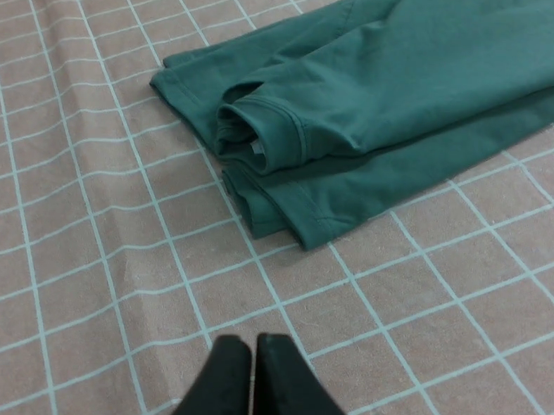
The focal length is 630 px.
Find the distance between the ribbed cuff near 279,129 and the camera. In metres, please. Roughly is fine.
0.41 m
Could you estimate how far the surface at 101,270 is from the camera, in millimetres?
404 mm
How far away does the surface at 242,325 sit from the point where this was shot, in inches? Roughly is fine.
15 in
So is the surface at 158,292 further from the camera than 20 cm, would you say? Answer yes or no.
yes
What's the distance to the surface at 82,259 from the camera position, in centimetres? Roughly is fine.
41 cm
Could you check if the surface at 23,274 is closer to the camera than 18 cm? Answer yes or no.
no
